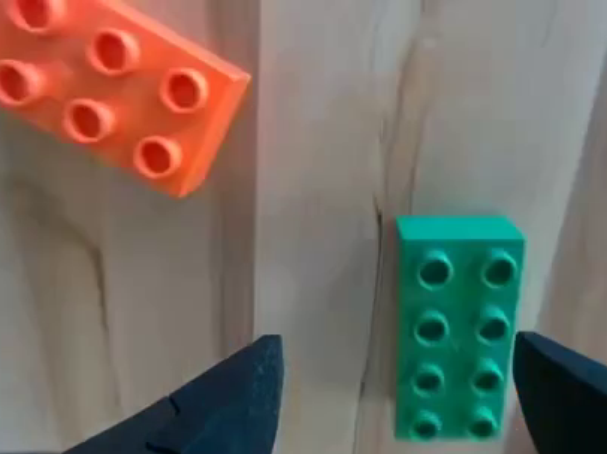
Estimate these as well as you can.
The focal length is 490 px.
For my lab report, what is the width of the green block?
Approximately 3.1 cm.

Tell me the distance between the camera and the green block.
Approximately 13.3 cm.

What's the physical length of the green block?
Approximately 6.6 cm.

